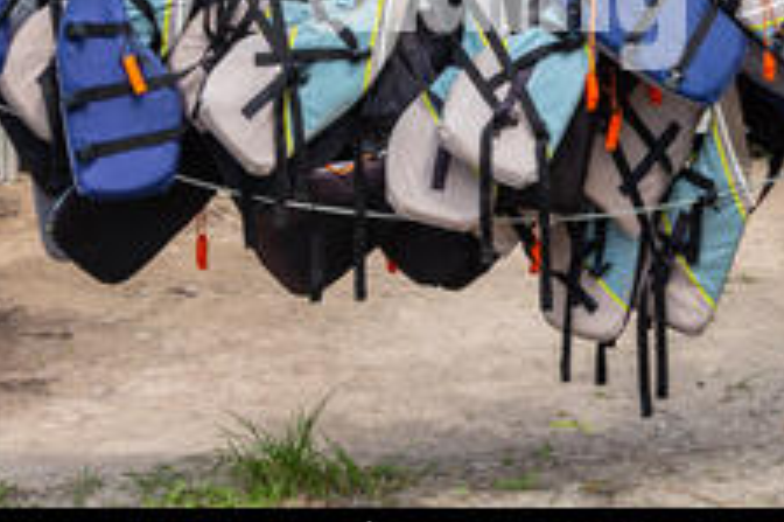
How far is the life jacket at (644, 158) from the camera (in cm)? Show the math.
Endpoints: (676, 95), (602, 213)
True size: about 31.8 cm
Size in pixels = sqrt((676 - 602)^2 + (213 - 95)^2) = 139 px
Focal length: about 1730 px
Distance from the camera = focal length * true size / size in pixels = 1730 * 31.8 / 139 = 395.8 cm
